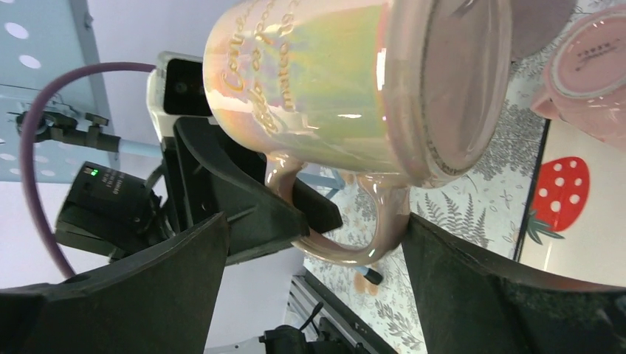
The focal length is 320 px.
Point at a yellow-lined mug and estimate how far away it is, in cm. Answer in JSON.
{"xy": [355, 85], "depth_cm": 9.2}
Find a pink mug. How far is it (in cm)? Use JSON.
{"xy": [581, 95], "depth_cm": 17.8}
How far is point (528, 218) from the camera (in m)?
0.297
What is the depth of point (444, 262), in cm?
10.0
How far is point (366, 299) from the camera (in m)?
0.527
